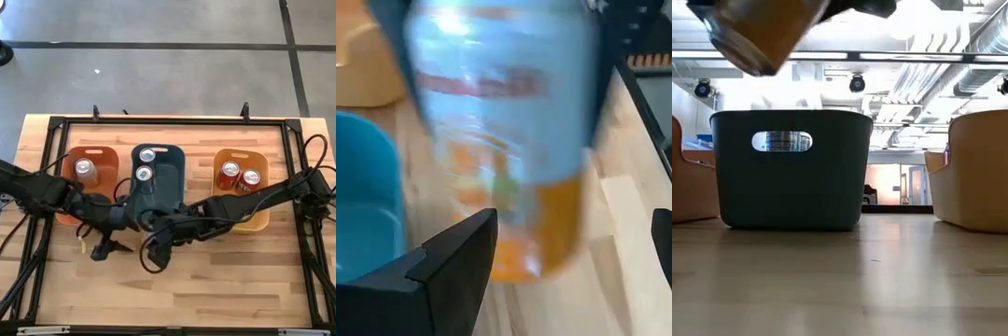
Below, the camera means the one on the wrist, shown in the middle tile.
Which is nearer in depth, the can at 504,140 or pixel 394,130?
The nearer one is the can at 504,140.
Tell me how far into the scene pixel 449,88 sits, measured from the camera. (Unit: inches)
I'd say 4.2 inches.
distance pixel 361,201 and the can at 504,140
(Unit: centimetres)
It comes to 24.4 centimetres.
